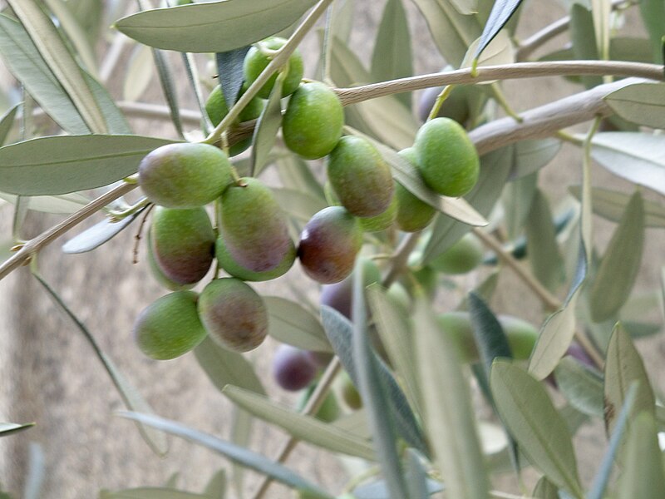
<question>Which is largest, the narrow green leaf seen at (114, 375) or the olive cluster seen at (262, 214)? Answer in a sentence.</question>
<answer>Looking at the narrow green leaf seen at (114, 375) and the olive cluster seen at (262, 214), the one that is larger in reality is the olive cluster.</answer>
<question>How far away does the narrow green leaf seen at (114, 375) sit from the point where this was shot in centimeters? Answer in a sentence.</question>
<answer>Seen from the camera, the narrow green leaf seen at (114, 375) lies at a depth of 29.8 centimetres.</answer>
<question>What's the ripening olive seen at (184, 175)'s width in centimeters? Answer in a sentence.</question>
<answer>Edge to edge, the ripening olive seen at (184, 175) spans 1.4 centimetres.</answer>
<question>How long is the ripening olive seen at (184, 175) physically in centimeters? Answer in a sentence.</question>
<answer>The maximum extent of the ripening olive seen at (184, 175) is roughly 1.9 centimetres.</answer>
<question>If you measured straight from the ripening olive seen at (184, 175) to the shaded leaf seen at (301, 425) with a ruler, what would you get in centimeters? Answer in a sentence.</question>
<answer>The distance of the ripening olive seen at (184, 175) from the shaded leaf seen at (301, 425) is about 9.1 centimetres.</answer>
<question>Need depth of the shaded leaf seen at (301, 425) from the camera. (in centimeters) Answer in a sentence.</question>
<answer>Along the camera's viewing axis, the shaded leaf seen at (301, 425) is 29.8 centimetres out.</answer>
